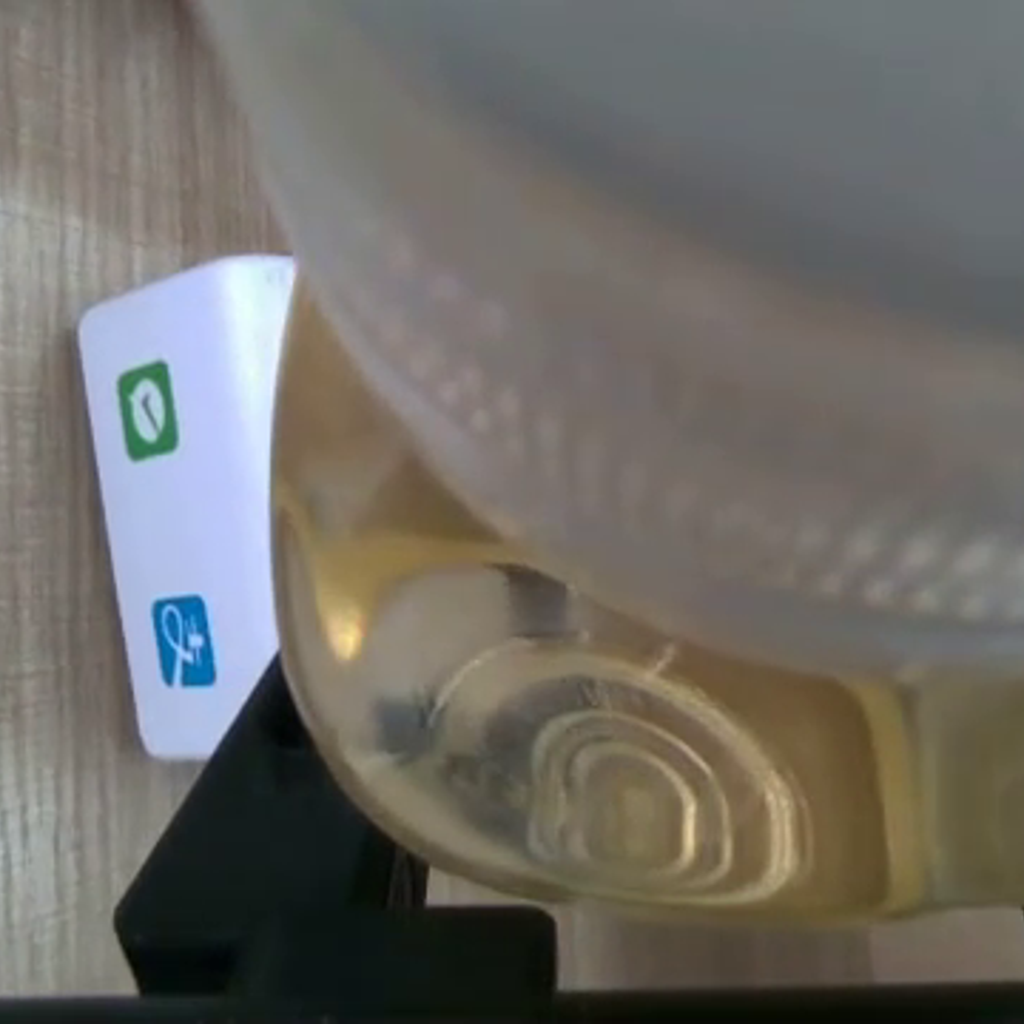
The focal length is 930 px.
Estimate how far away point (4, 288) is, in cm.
18.3
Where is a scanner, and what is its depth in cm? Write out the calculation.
Position in the image: (186, 513)
Endpoints: (166, 757), (186, 271)
Span in the image = √((186 - 166)² + (757 - 271)²) = 486 px
Actual span ≈ 9.4 cm
Distance = focal length × actual span / span in the image = 930 × 9.4 / 486 = 18.0 cm
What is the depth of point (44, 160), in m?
0.193
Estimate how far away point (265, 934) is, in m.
0.067
